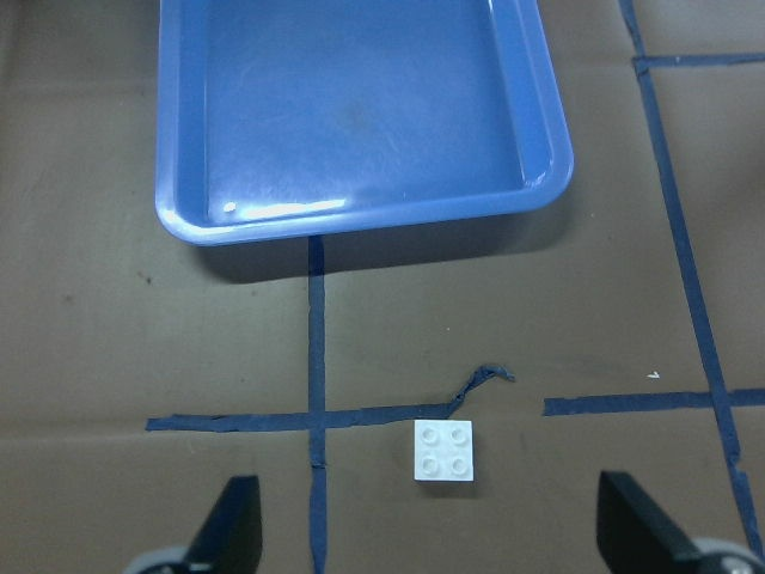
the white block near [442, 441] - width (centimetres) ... 3.1
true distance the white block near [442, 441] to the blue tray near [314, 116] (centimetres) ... 24.3
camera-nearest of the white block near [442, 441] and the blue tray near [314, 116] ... white block
